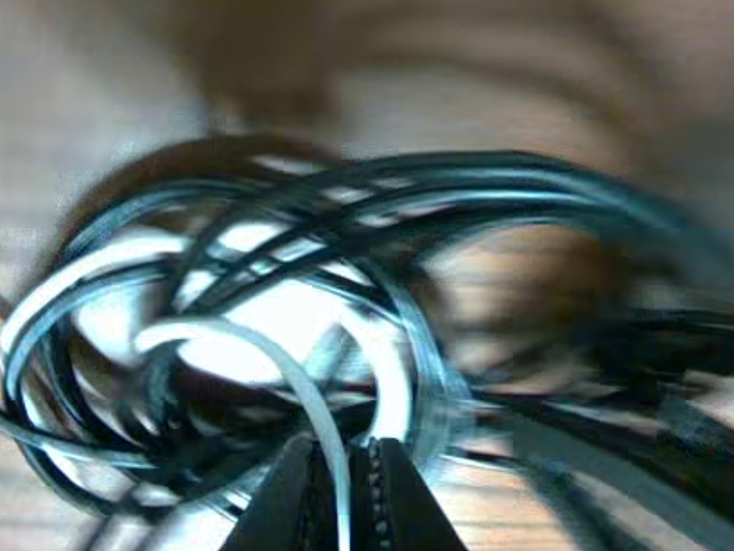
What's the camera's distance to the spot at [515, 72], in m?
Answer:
That's 0.123 m.
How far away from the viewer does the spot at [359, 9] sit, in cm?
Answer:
Maybe 11.2 cm.
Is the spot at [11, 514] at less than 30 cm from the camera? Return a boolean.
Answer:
true
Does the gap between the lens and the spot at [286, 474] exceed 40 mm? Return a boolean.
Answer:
true
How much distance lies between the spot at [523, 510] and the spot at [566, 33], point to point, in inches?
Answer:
About 5.8 in, straight-line.
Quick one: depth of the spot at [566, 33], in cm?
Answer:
Close to 12.0 cm.
